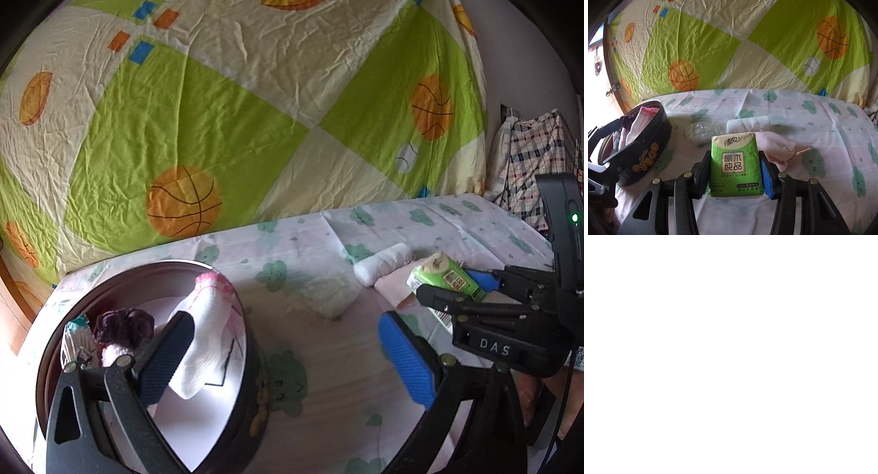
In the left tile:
### Taking the round black bin located at [252, 369] as the reference, how far behind it is the spot at [438, 92] in depth? Tell me briefly.
18.3 centimetres behind.

### Is the spot at [199, 349] nearer the camera than the spot at [119, 262], or is it the reverse? Tell me briefly.
Closer: the spot at [199, 349]

### Can you tell if the spot at [202, 104] is closer to the camera than the spot at [341, 220]? (Y/N)
Y

### What distance is the spot at [373, 217] from the camera at? Tell me briefly.
The spot at [373, 217] sits about 40.1 centimetres away.

### Depth reading at the spot at [180, 418]? Tell me briefly.
It's 13.8 centimetres away.

### Work out how far the spot at [373, 217] is from the spot at [438, 92]. Tell me briefly.
The distance is about 34.5 centimetres.

### Find the real distance, not the image one, between the spot at [341, 220] and the round black bin located at [252, 369]. Tell me briefly.
Roughly 33.3 centimetres in a straight line.

